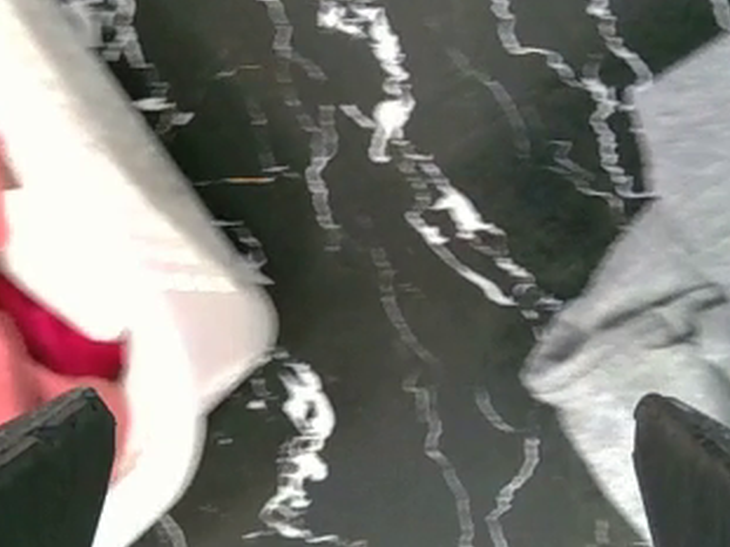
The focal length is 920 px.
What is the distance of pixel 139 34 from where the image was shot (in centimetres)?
34.7

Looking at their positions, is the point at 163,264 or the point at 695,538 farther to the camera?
the point at 163,264

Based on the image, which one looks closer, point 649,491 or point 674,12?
point 649,491

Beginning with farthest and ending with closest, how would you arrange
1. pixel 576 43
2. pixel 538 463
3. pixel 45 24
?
pixel 45 24, pixel 538 463, pixel 576 43

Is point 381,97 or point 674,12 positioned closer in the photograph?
point 674,12

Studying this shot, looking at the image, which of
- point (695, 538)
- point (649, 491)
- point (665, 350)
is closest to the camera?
point (695, 538)

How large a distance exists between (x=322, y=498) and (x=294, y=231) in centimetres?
9.7

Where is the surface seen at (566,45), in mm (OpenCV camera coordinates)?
(60, -67, 271)

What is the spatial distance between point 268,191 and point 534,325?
107 mm

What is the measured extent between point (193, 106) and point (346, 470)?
144 mm

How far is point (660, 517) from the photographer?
13.7cm

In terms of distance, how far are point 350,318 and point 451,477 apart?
64 mm

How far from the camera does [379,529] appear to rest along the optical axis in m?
0.321

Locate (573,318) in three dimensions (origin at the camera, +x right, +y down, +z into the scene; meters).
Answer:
(0.063, 0.013, 0.274)

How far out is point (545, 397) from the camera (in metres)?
0.275

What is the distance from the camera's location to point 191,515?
1.190ft

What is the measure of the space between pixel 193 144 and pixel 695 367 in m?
0.195

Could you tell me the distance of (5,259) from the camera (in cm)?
29.0

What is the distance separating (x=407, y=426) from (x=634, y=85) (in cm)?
13.3

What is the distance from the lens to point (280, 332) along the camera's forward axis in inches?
13.06

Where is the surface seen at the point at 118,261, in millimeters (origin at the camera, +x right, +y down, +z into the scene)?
(-61, -3, 228)

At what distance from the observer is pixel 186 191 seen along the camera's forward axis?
32.7 cm

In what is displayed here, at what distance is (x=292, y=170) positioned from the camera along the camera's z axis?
0.322 meters
